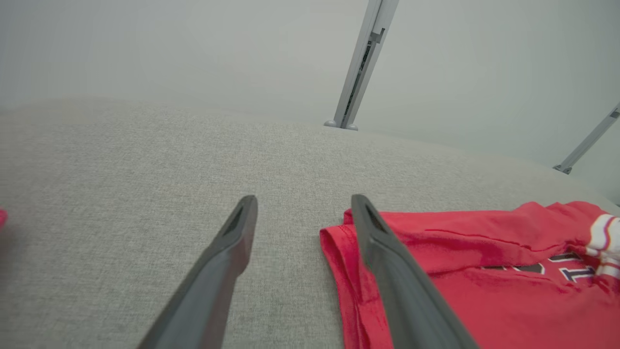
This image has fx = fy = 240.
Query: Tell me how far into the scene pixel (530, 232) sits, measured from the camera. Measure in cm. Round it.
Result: Close to 22 centimeters.
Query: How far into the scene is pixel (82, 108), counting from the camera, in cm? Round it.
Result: Maybe 30 centimeters.
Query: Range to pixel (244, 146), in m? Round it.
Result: Roughly 0.28 meters from the viewpoint.
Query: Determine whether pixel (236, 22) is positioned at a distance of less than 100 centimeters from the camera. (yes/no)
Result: yes
